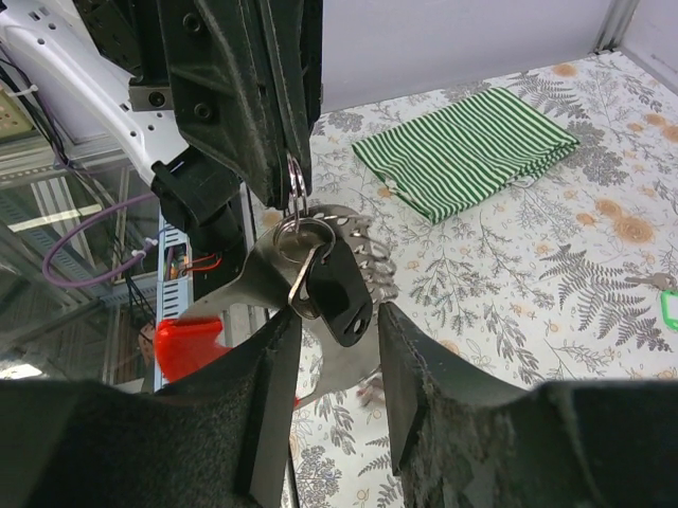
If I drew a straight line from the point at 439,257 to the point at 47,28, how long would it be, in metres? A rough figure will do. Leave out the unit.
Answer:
0.47
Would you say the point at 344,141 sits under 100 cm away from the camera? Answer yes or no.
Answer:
Yes
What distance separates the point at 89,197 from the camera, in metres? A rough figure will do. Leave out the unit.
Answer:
0.68
